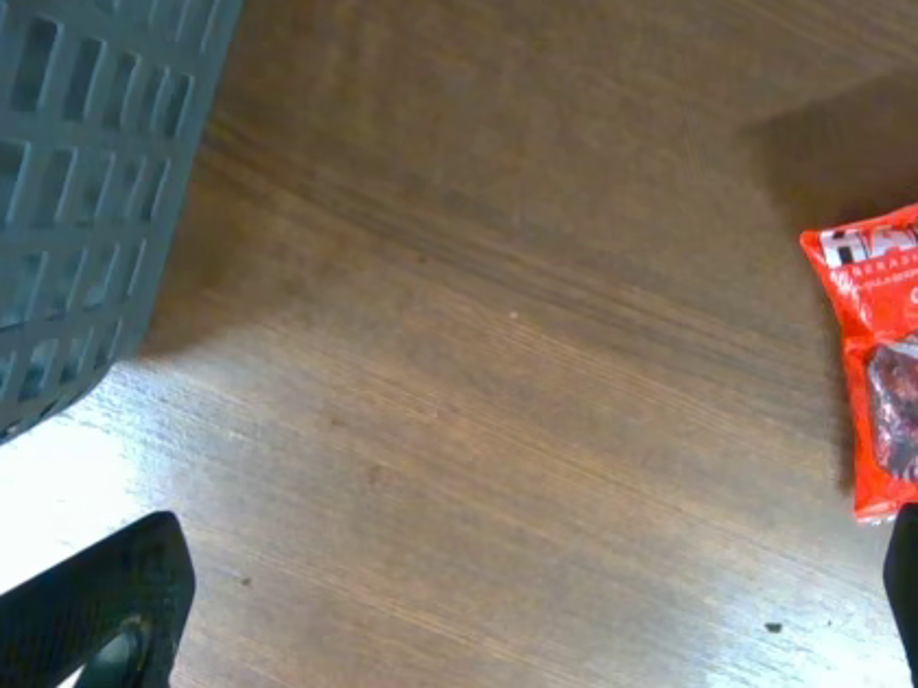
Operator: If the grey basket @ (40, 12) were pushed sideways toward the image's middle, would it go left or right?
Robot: right
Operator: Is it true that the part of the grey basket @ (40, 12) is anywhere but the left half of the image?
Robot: no
